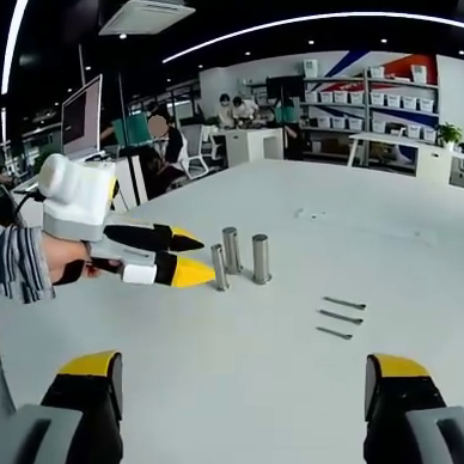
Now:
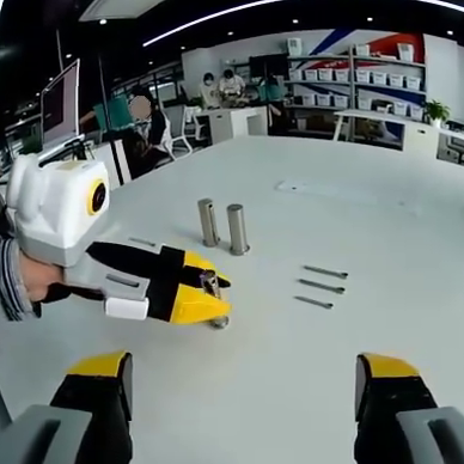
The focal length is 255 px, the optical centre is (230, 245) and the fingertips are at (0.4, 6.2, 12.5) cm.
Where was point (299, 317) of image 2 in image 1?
[319, 347]
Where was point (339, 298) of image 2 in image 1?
[357, 329]
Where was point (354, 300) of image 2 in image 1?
[371, 329]
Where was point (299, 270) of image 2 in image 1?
[320, 301]
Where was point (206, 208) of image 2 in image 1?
[230, 237]
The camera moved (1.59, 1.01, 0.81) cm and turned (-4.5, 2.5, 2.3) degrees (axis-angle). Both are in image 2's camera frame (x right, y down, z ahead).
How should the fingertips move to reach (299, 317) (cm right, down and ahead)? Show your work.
Same point in image 1: (319, 347)
Lens distortion: too large to triangulate
Depth ≈ 23.2 cm
Right of the camera ≈ 6.6 cm
Down from the camera ≈ 6.9 cm
From the fingertips = (right, down, depth) - fingertips = (6.6, 6.9, 23.2) - (0.4, 6.2, 12.5) = (6.2, 0.7, 10.7) cm
Between the fingers? no
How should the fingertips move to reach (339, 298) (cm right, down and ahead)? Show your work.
Same point in image 1: (357, 329)
Lens distortion: too large to triangulate
Depth ≈ 24.5 cm
Right of the camera ≈ 11.3 cm
Down from the camera ≈ 5.5 cm
From the fingertips = (right, down, depth) - fingertips = (11.3, 5.5, 24.5) - (0.4, 6.2, 12.5) = (10.9, -0.7, 12.0) cm
Between the fingers? no
